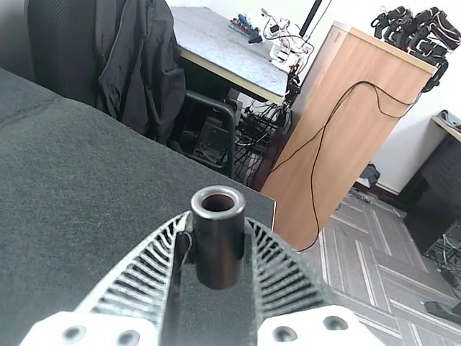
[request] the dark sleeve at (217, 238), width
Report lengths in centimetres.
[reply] 1.9 cm.
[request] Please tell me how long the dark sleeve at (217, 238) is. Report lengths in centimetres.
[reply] 4.3 cm.
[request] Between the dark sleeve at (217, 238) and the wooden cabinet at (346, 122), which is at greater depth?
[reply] The wooden cabinet.
